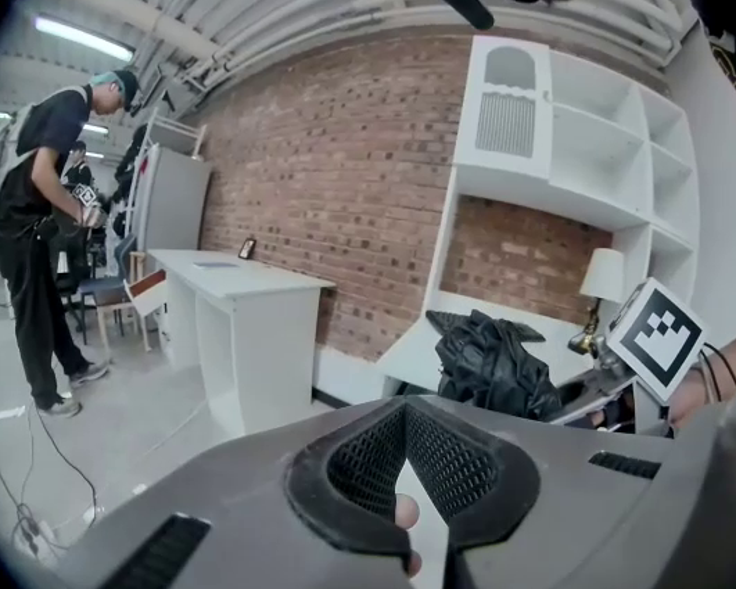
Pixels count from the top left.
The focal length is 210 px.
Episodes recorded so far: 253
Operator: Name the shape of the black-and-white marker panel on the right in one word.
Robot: Square
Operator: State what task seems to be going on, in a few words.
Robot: Handling a crumpled black item, perhaps clothing
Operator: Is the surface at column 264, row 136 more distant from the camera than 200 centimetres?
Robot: no
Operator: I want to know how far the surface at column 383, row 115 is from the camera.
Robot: 92.4 centimetres from the camera.
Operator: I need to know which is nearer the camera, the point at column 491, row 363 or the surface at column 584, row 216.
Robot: It looks like the point at column 491, row 363 is nearer.
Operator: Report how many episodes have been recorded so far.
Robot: 253 episodes
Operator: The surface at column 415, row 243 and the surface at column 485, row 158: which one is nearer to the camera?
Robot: Looks like the surface at column 485, row 158.
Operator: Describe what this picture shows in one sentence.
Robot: A gripper with black textured fingers is held up in a room with a brick wall, white desks and shelves, a lamp, a crumpled black item, and a person in dark clothes standing on the left.
